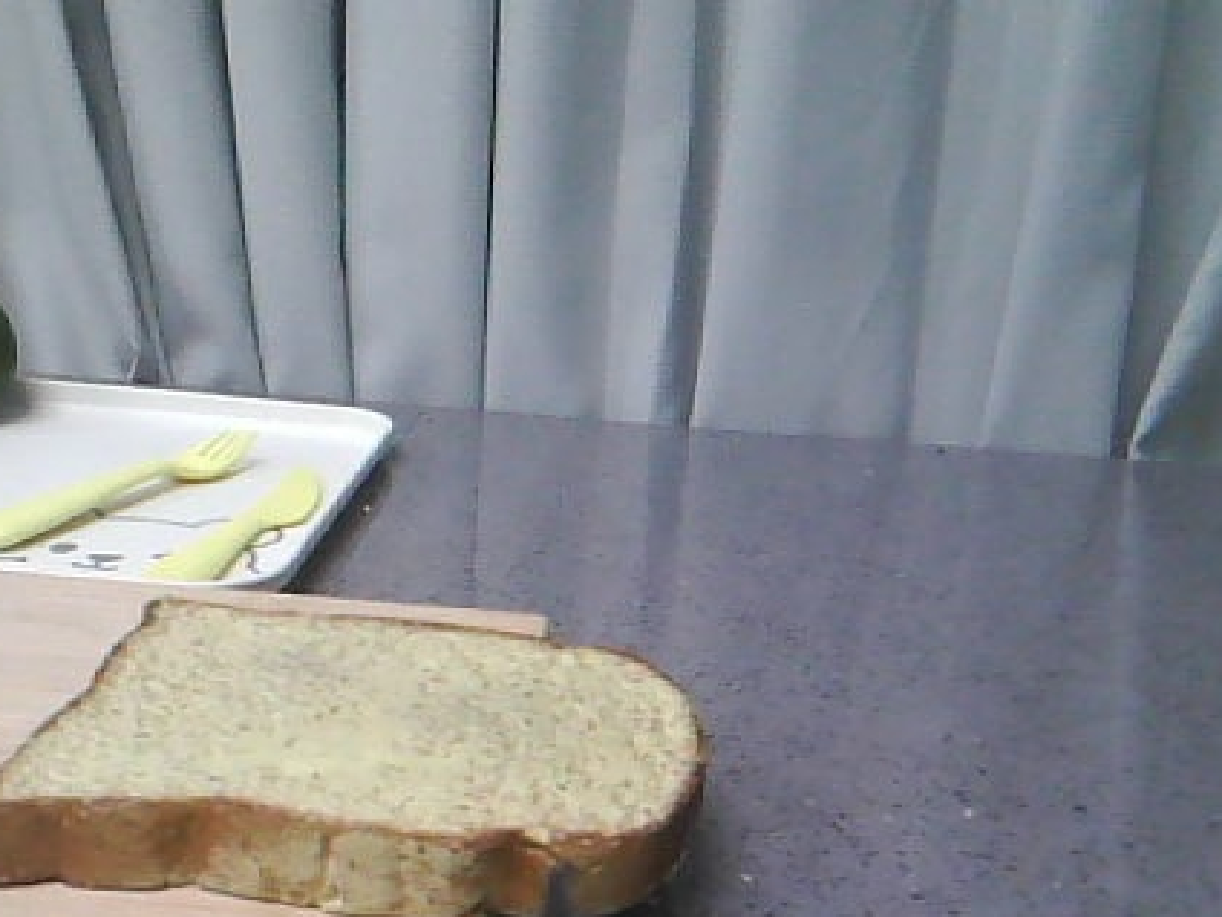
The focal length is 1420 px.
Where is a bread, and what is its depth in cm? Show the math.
Location: (327, 762)
Edges: (30, 736), (699, 790)
Apparent size = √((699 - 30)² + (790 - 736)²) = 671 px
Actual size ≈ 14.0 cm
Depth = focal length × actual size / apparent size = 1420 × 14.0 / 671 = 29.6 cm
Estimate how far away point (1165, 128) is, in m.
0.657
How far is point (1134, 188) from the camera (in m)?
0.661
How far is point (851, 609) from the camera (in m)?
0.507
